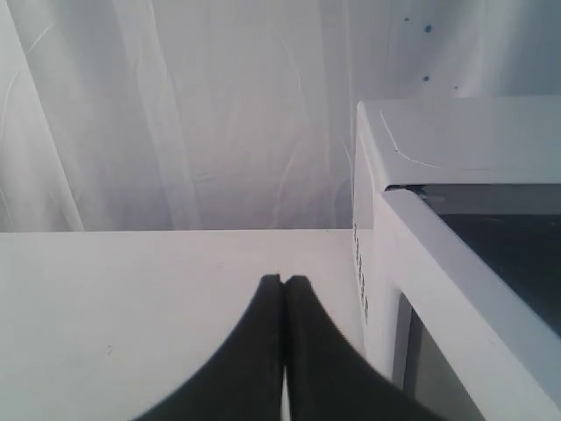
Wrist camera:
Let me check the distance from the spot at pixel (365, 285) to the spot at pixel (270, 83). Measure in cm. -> approx. 38.4 cm
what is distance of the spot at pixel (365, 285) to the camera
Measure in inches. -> approx. 19.4 in
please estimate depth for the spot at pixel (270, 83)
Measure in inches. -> approx. 28.4 in
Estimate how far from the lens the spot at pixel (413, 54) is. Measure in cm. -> approx. 69.3 cm
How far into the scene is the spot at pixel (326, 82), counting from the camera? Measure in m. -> approx. 0.718 m
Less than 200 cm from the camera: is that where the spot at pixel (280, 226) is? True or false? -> true
